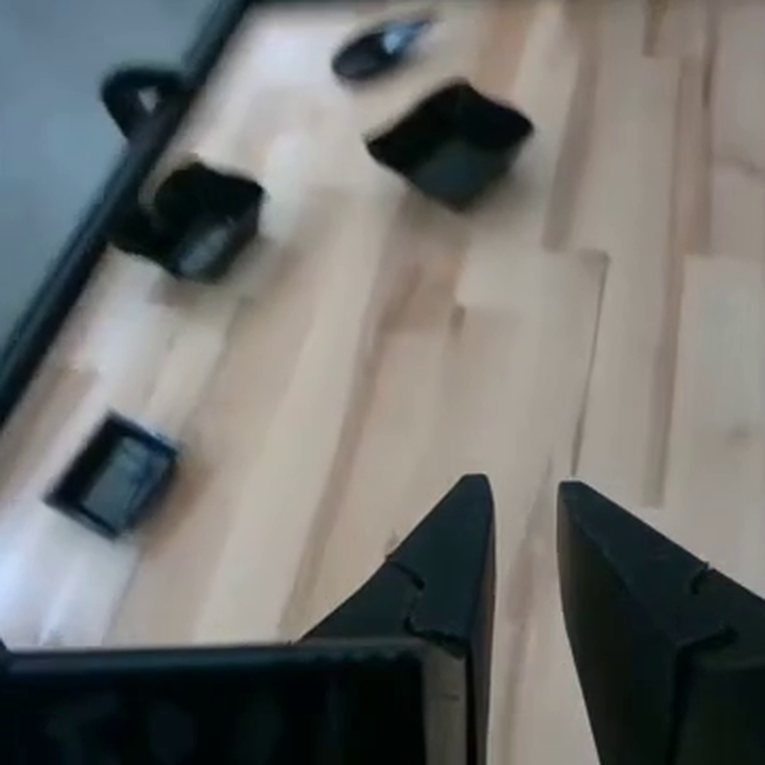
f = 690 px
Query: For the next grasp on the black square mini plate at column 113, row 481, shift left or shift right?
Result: Left
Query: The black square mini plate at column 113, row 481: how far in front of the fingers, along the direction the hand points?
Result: Approximately 25.5 cm
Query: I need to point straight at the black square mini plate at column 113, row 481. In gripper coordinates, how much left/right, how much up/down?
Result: Left: 21.5 cm and down: 13.0 cm
